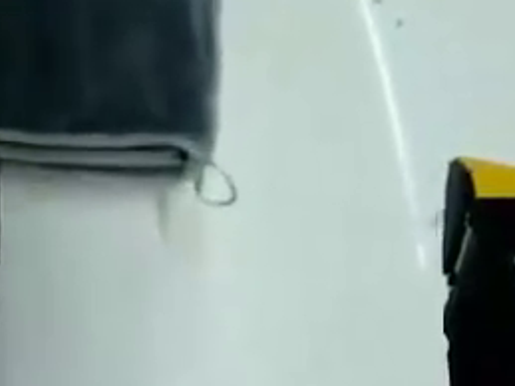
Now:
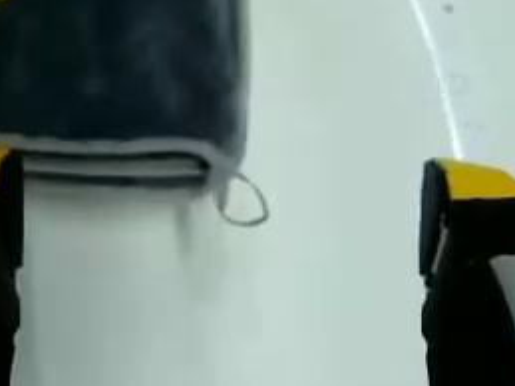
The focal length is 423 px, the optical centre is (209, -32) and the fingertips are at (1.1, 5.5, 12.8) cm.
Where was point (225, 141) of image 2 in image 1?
[201, 135]
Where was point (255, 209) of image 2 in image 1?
[225, 192]
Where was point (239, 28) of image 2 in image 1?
[213, 37]
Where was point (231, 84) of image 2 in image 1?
[206, 86]
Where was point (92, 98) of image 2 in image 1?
[86, 98]
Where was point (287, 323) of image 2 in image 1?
[255, 293]
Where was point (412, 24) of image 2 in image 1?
[364, 38]
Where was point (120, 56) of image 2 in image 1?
[110, 61]
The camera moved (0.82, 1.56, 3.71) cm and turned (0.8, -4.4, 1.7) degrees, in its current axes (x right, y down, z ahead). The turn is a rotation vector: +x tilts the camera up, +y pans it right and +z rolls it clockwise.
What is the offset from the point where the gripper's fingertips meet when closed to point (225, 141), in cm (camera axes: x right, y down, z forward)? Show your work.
In image 1: (201, 135)
Lens distortion: too large to triangulate
Estimated depth ≈ 19.5 cm
Right of the camera ≈ 0.8 cm
Down from the camera ≈ 8.5 cm
Offset = (right, down, depth) − fingertips = (0.8, 8.5, 19.5) − (1.1, 5.5, 12.8) = (-0.3, 3.0, 6.7) cm
Is that point where the fingertips would close? no
